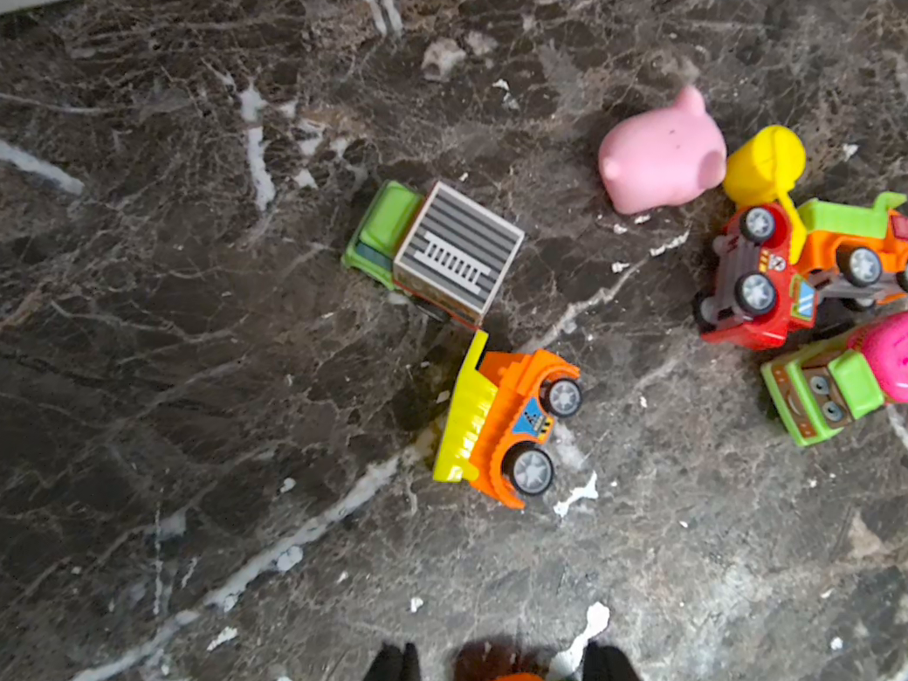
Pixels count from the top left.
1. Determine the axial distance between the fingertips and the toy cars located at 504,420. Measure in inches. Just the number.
3.2
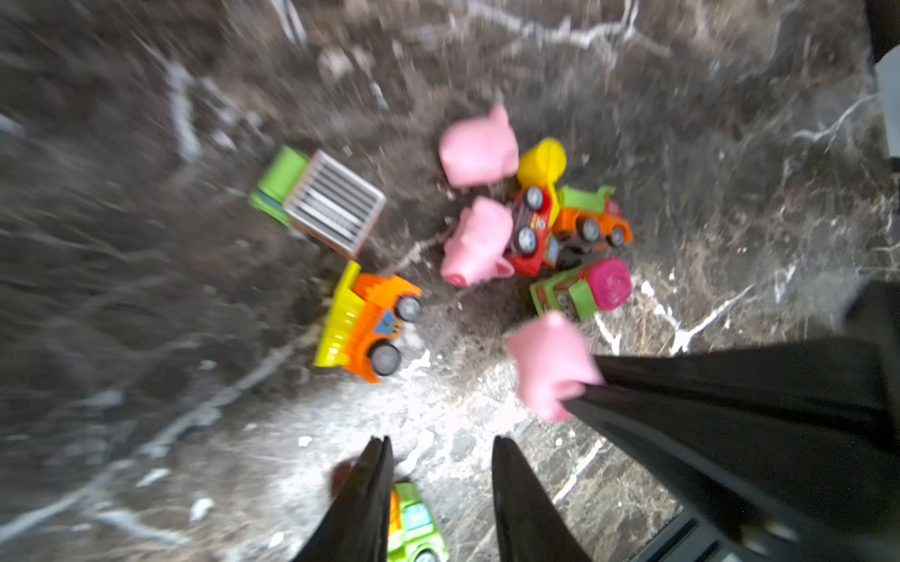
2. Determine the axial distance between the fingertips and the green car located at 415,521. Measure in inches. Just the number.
0.7
